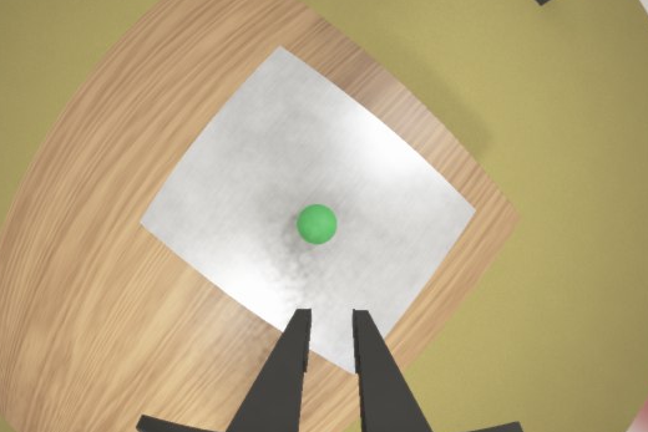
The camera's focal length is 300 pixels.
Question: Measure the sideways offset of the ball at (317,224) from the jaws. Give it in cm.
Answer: Estimate: 2.3 cm left.

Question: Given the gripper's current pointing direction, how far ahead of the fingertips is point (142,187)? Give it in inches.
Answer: 11.4 in or so.

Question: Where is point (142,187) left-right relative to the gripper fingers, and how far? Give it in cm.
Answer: Around 29.9 cm left.

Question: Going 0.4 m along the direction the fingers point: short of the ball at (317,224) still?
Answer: No.

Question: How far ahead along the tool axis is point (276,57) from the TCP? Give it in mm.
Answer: Looks like 387 mm.

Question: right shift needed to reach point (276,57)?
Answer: No.

